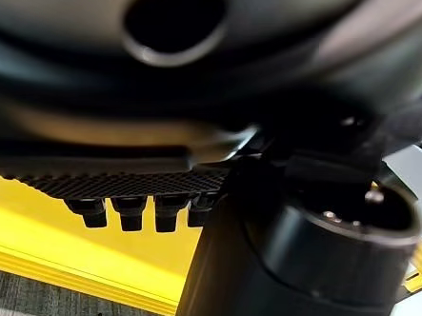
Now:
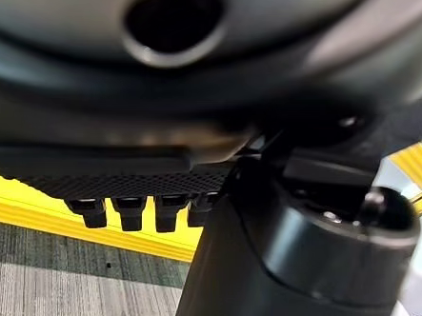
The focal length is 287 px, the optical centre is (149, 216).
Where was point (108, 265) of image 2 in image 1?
[99, 315]
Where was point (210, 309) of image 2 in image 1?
on the gripper
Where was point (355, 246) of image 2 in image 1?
on the gripper
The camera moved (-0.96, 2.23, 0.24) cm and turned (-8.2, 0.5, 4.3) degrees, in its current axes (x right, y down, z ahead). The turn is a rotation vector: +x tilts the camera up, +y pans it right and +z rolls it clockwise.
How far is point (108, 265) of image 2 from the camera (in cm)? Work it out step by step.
Same point in image 1: (99, 315)
Lens distortion: small
Corrected for the turn = (99, 315) rotated by (8.2, -0.5, -4.3) degrees = (104, 274)
Parallax in y = 274 - 265 = 9 px, too small to triangulate
Depth by eye: about 69.9 cm
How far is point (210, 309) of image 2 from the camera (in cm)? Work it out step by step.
Same point in image 1: it moves with the camera, so can't triangulate
Depth by eye: about 7.2 cm
